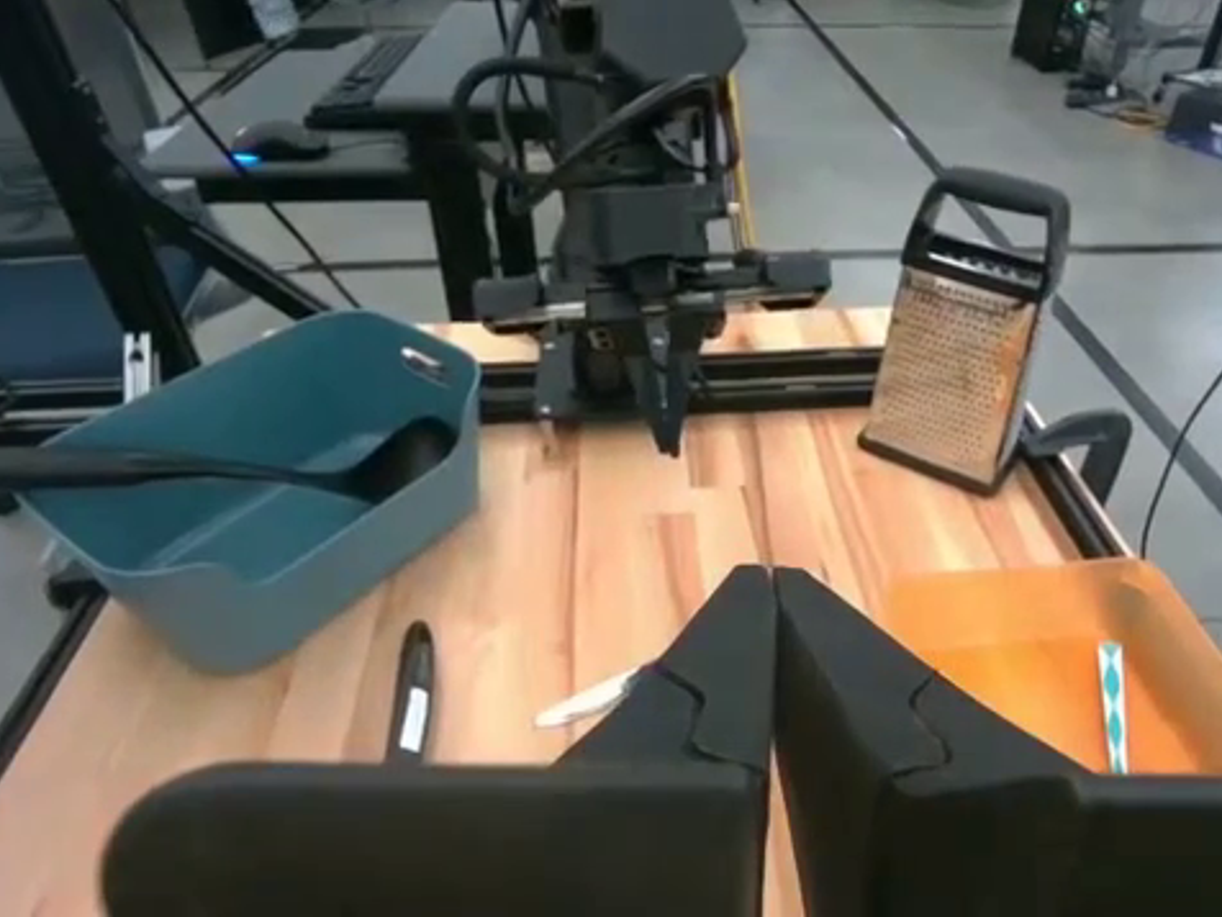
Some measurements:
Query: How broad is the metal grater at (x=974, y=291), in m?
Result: I'd estimate 0.109 meters.
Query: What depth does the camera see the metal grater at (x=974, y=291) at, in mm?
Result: About 621 millimeters.
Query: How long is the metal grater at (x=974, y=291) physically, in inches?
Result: Roughly 9.7 inches.
